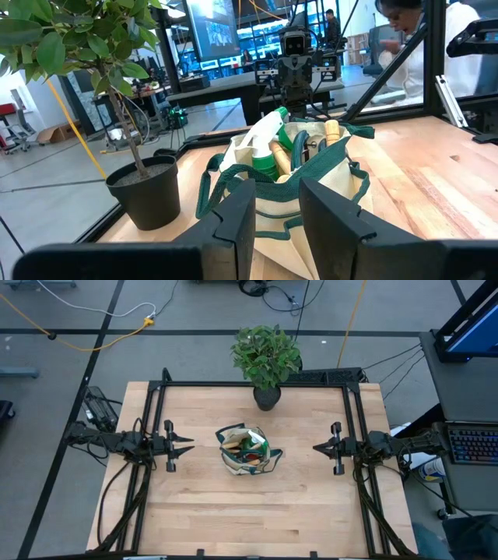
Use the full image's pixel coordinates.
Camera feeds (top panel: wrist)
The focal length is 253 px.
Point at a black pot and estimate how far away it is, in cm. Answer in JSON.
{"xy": [148, 187], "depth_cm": 40.0}
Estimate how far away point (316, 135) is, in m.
0.365
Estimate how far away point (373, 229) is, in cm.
6.2
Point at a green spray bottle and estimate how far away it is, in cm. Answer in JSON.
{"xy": [268, 152], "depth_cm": 34.2}
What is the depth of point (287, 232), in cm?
22.5
